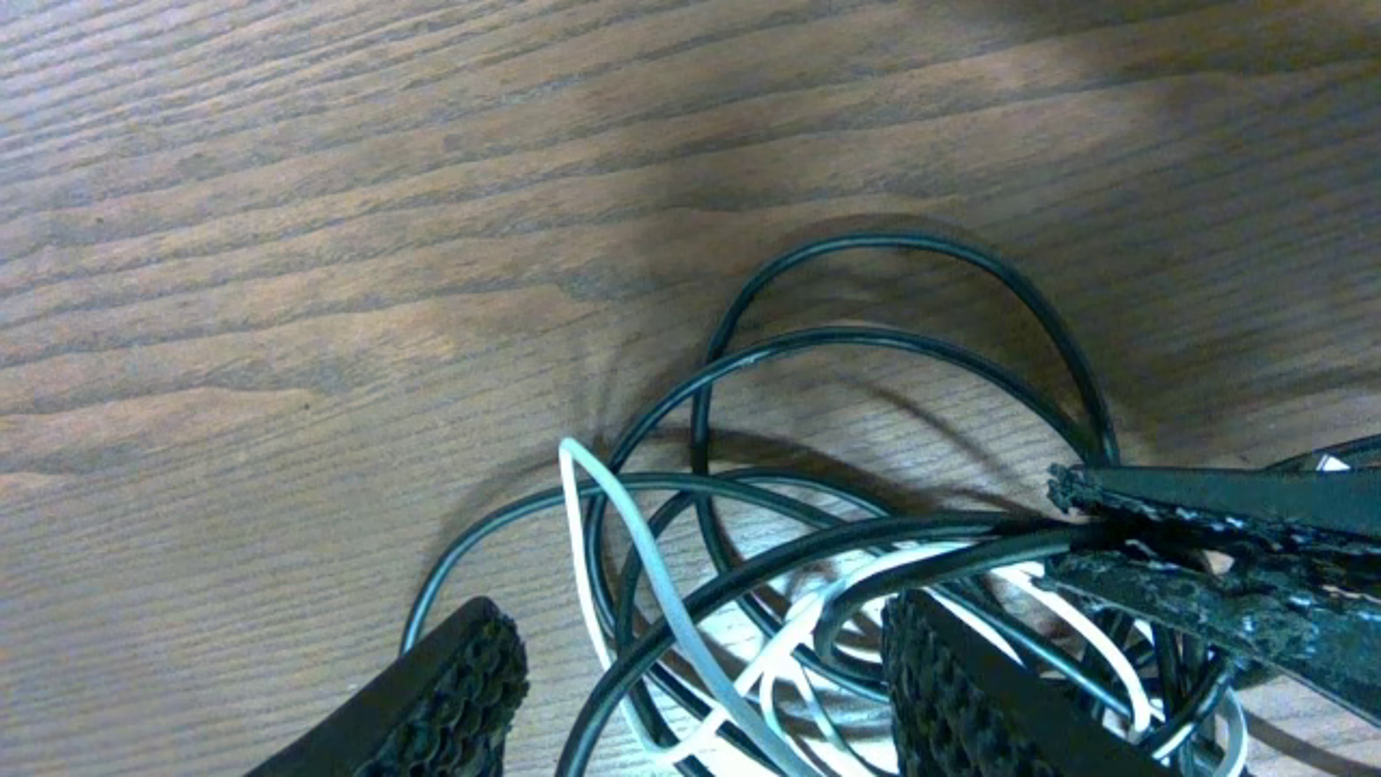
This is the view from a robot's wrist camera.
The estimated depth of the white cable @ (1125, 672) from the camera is 0.163 metres.
